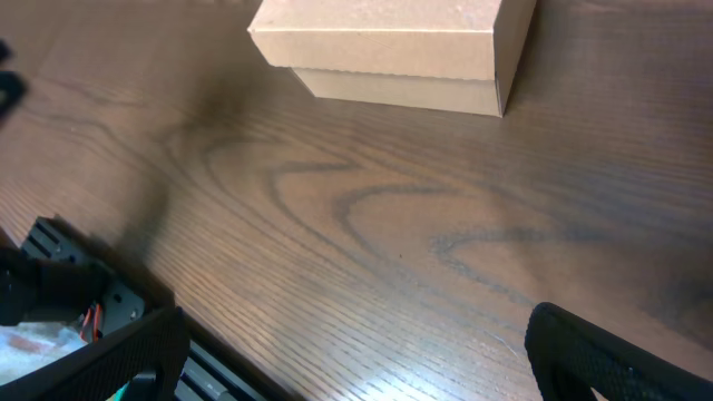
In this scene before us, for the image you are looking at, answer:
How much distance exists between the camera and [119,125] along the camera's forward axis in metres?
0.534

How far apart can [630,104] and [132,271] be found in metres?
0.511

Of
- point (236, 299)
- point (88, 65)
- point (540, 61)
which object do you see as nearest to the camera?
point (540, 61)

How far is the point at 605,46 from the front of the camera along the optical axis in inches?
10.86

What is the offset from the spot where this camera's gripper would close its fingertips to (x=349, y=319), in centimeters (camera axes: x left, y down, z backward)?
(0.3, 6.3, -19.9)

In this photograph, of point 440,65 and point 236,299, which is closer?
point 440,65

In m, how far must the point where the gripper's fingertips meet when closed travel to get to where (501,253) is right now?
0.198

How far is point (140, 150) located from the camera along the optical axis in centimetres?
49.0

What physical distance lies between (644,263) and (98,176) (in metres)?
0.624

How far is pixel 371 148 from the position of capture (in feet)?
1.100

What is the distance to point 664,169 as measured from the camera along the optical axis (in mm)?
235

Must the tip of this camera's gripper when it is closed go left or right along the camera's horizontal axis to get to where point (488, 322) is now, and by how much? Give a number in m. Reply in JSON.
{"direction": "right", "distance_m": 0.094}

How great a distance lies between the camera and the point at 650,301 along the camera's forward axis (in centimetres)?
21.8

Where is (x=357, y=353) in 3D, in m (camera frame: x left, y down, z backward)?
(-0.003, 0.121, -0.282)

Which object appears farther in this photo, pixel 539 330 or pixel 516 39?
pixel 516 39

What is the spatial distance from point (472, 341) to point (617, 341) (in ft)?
0.650

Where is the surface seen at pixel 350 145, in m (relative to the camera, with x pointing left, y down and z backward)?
(0.003, -0.051, -0.347)

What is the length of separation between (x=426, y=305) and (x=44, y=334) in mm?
379

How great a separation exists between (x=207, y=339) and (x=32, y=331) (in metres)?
0.175

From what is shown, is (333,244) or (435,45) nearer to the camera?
(435,45)

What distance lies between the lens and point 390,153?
32.6 cm

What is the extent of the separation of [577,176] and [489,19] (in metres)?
0.130

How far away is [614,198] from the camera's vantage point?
0.796 feet

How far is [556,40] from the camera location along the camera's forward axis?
0.964 ft

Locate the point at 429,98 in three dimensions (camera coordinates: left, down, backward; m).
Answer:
(-0.065, -0.085, -0.306)

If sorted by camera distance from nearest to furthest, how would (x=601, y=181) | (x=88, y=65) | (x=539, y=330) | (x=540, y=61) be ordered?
(x=539, y=330) → (x=601, y=181) → (x=540, y=61) → (x=88, y=65)

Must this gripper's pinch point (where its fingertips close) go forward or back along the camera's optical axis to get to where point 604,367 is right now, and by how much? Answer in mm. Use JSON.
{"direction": "back", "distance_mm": 29}
